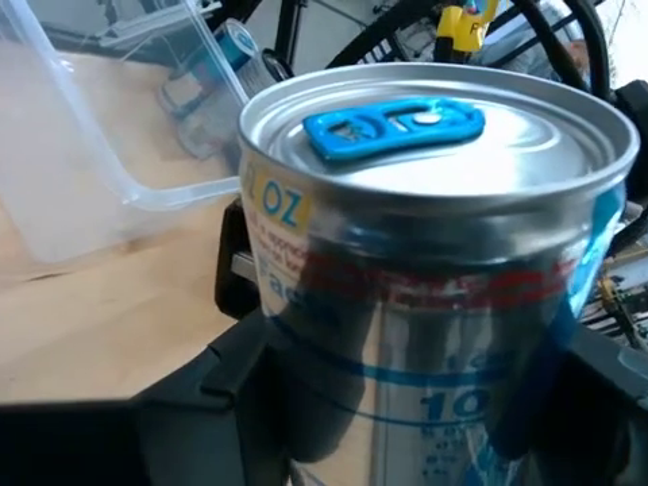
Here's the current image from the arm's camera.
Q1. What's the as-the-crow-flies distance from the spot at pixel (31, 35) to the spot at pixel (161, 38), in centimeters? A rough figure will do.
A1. 24 cm

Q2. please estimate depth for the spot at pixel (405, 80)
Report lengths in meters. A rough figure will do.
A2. 0.09 m

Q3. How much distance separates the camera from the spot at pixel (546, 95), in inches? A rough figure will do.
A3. 3 in

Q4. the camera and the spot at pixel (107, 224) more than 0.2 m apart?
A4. Yes

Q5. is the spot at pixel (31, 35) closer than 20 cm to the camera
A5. No

